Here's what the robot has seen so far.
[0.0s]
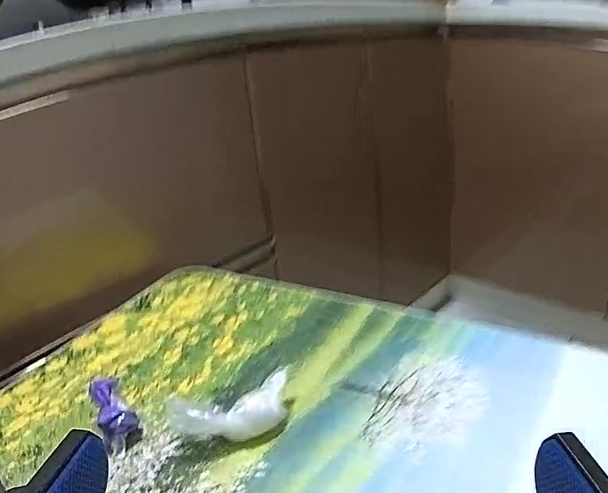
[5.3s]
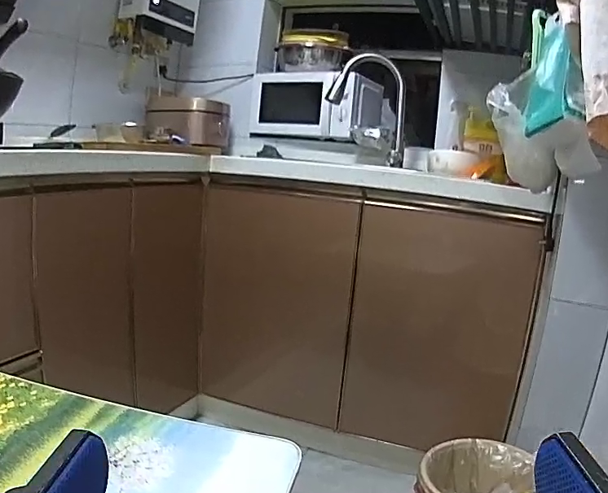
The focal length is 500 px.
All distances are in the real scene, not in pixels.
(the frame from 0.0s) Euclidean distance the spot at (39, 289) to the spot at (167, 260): 195 mm
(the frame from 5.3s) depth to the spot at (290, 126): 1850 mm
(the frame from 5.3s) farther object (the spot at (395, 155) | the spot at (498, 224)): the spot at (395, 155)
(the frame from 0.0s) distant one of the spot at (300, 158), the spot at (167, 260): the spot at (300, 158)
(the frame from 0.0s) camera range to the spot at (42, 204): 550 mm
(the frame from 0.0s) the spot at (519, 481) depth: 297 mm
